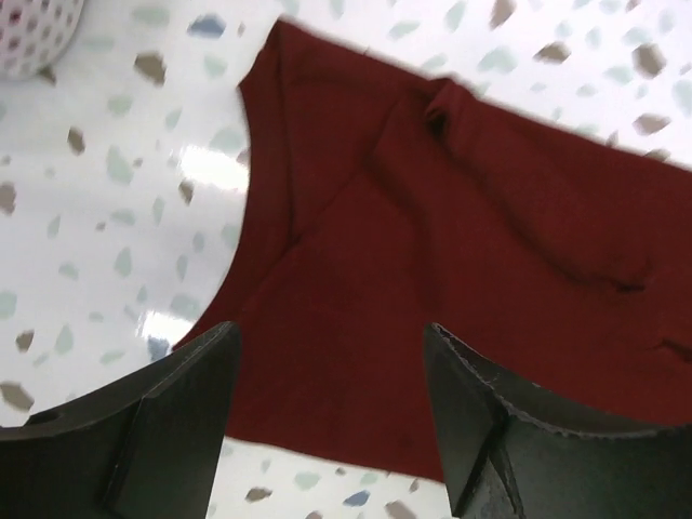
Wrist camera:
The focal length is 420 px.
How far does the hand need to go straight ahead to be even with the white basket near <37, 27>? A rough figure will do.
Answer: 134 millimetres
How far is the cloth near <412, 204> laterally from where the fingertips are? A rough figure will do.
Answer: 43 millimetres to the right
Along the line the hand is pointing, how far ahead of the fingertips does the cloth near <412, 204> lie? A rough figure will do.
Answer: 108 millimetres
How much do the fingers need to go left or right to get in line with the white basket near <37, 27>? A rough figure will do.
Answer: 140 millimetres to the left
